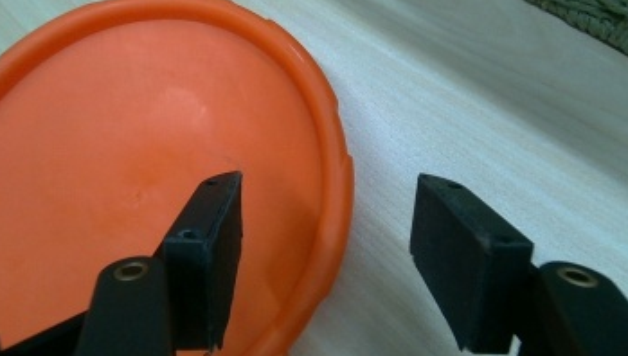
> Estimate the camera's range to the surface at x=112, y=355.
About 1.8 in.
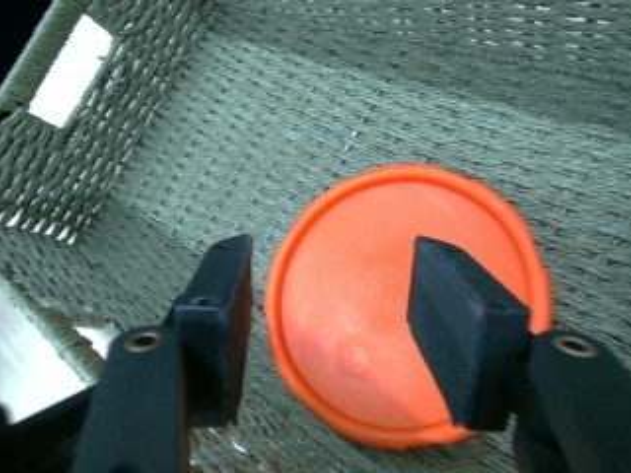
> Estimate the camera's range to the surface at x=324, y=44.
About 12.5 in.
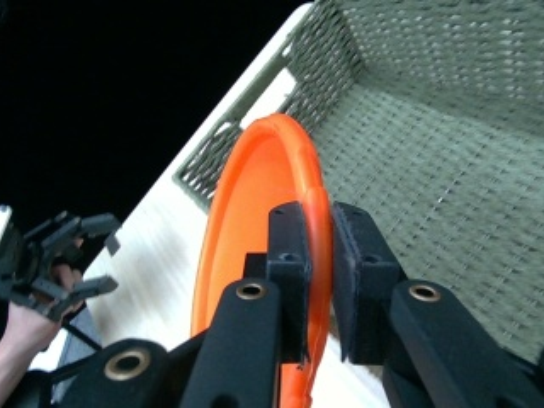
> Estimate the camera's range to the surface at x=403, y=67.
About 15.9 in.
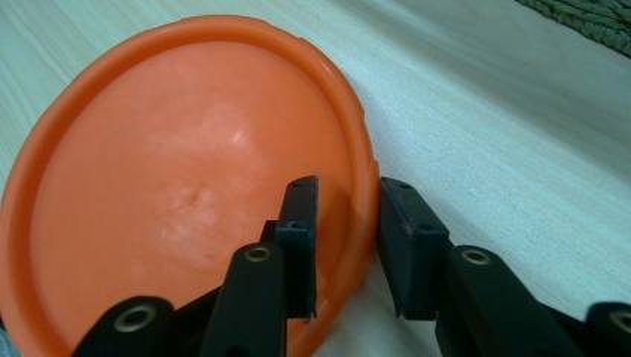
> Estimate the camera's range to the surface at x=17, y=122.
About 6.9 in.
